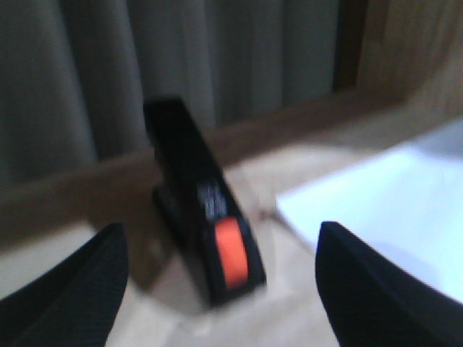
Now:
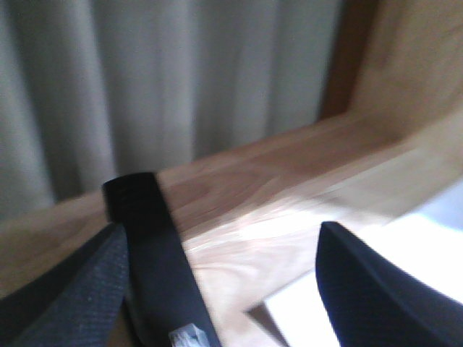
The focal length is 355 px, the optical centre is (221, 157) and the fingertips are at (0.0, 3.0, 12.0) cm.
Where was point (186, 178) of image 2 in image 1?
[211, 138]
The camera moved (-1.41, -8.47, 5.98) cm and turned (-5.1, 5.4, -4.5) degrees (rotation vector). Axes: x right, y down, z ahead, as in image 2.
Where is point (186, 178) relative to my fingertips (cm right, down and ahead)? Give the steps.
In image 1: (211, 138)
Lens distortion: small
Corrected for the turn = (211, 138) rotated by (5.1, -5.4, 4.5) degrees = (180, 104)
Shift in y = 104 − 178 = -74 px
Pixels from centre = 104 − 157 = -53 px
Depth = (focal length × move down − pixels from centre × move ahead) / shift = (355 × (-8.47) − (-53) × 5.98) / (-74) = (-3006.85 − (-316.94)) / (-74) = -2689.91 / (-74) = 36.4 cm
Right of the camera = (x − centre x) × depth / focal length = (186 − 221) × 36.4 / 355 = -3.6 cm
Down from the camera = (y − centre y) × depth / focal length = (178 − 157) × 36.4 / 355 = 2.2 cm
Offset = (right, down, depth) − fingertips = (-3.6, 2.2, 36.4) − (0.0, 3.0, 12.0) = (-3.6, -0.8, 24.4) cm
Would closing now pinch that exact spot? no
